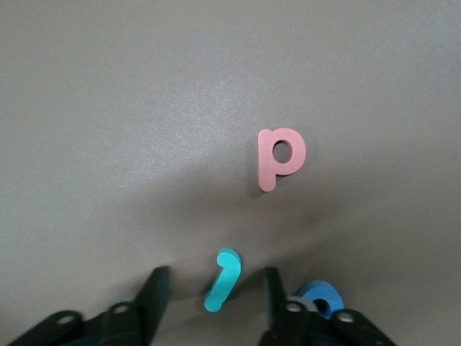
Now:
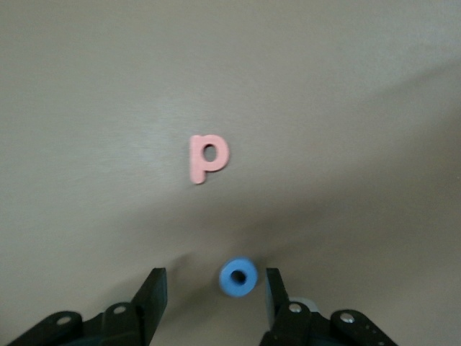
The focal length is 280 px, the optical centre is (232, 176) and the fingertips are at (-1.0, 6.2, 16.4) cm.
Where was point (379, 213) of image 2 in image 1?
out of view
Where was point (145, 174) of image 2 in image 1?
[199, 180]
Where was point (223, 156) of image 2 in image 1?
[299, 156]
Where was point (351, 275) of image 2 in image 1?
out of view
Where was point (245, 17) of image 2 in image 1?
out of view
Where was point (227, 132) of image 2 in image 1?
[304, 125]
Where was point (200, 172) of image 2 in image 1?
[270, 177]
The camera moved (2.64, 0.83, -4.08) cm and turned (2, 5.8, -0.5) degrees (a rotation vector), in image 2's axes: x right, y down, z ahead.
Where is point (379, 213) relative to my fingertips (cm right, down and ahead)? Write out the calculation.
Match in image 1: out of view, so can't triangulate
Depth ≈ 20.6 cm
Right of the camera = (x - centre x) × depth / focal length = (379 - 232) × 20.6 / 280 = 10.8 cm
Down from the camera = (y - centre y) × depth / focal length = (213 - 176) × 20.6 / 280 = 2.7 cm
From the fingertips = (right, down, depth) - fingertips = (10.8, 2.7, 20.6) - (-1.0, 6.2, 16.4) = (11.8, -3.5, 4.2) cm
Between the fingers? no
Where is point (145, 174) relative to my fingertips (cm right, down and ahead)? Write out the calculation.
Match in image 1: (199, 180)
Lens distortion: small
Without the rotation = (199, 180) rotated by (-2, -5.8, 0.5) degrees = (170, 190)
Disparity in x = 170 - 145 = 25 px
Pixels from centre = 170 - 232 = -62 px
Depth = (focal length × move right - pixels from centre × move ahead) / disparity = (280 × 2.64 - (-62) × (-4.08)) / 25 = (739.2 - 252.96) / 25 = 486.24 / 25 = 19.4 cm
Right of the camera = (x - centre x) × depth / focal length = (145 - 232) × 19.4 / 280 = -6.0 cm
Down from the camera = (y - centre y) × depth / focal length = (174 - 176) × 19.4 / 280 = -0.1 cm
From the fingertips = (right, down, depth) - fingertips = (-6.0, -0.1, 19.4) - (-1.0, 6.2, 16.4) = (-5.0, -6.3, 3.0) cm
Between the fingers? no
